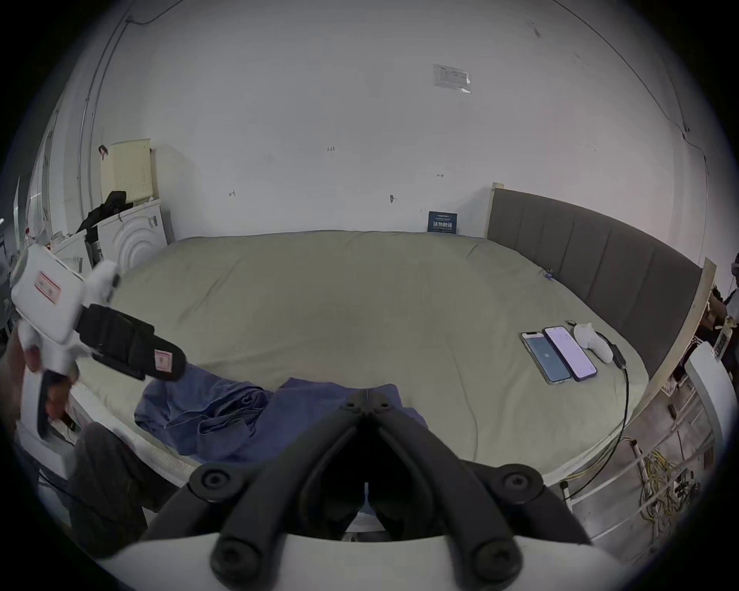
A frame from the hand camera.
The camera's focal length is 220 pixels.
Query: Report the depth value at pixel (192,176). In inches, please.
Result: 38.8 in
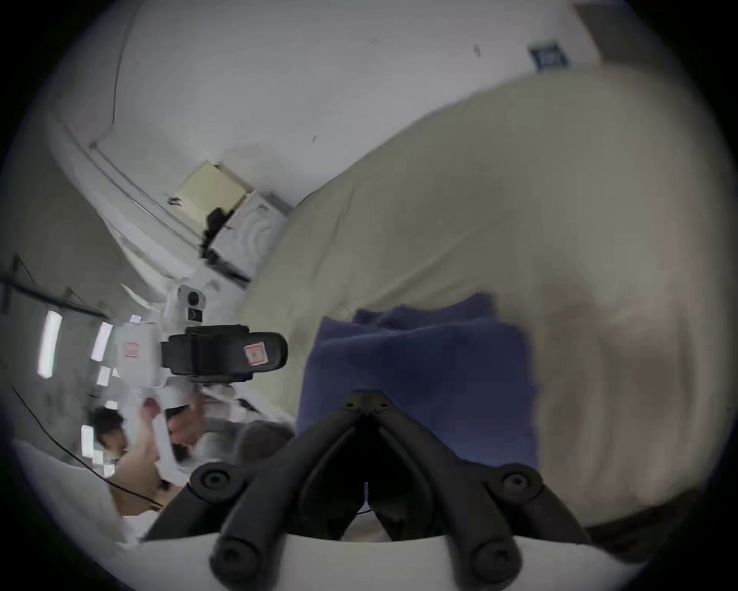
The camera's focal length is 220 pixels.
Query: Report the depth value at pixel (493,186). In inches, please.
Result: 8.0 in
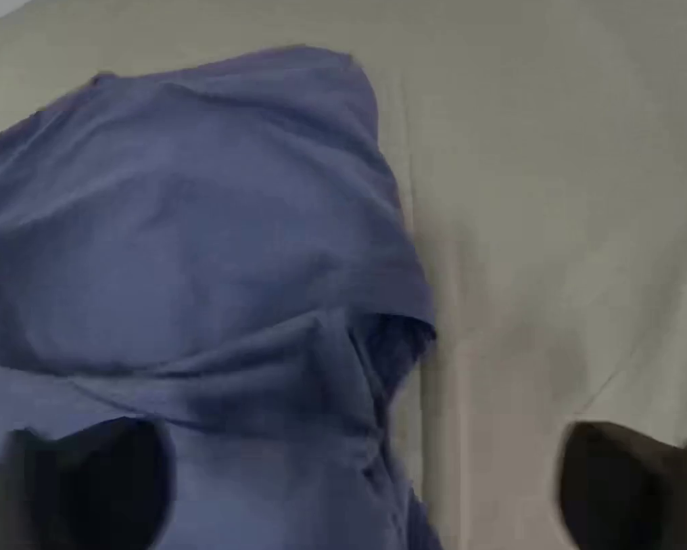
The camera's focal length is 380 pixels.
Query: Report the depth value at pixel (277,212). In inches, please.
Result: 7.0 in
